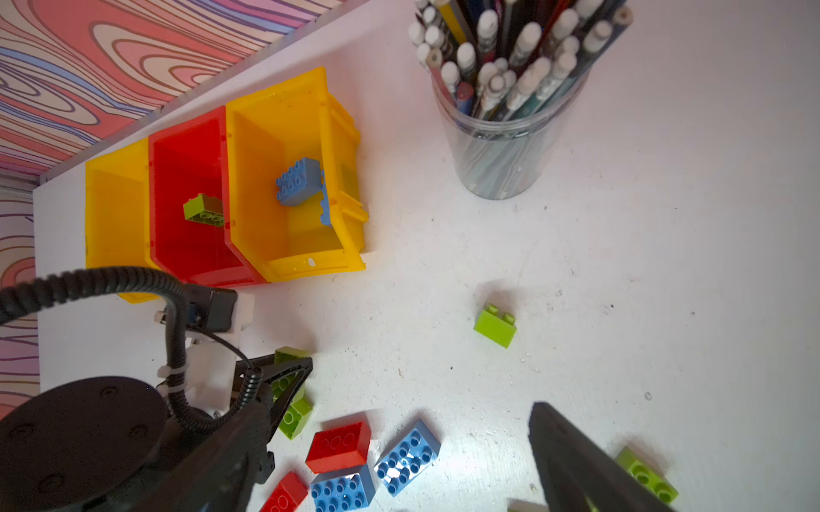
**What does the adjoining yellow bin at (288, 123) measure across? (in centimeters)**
13.5

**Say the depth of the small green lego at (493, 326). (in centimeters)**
25.1

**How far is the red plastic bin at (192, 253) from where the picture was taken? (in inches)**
14.4

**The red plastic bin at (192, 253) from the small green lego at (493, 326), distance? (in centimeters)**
36.6

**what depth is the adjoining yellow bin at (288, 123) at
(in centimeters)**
32.9

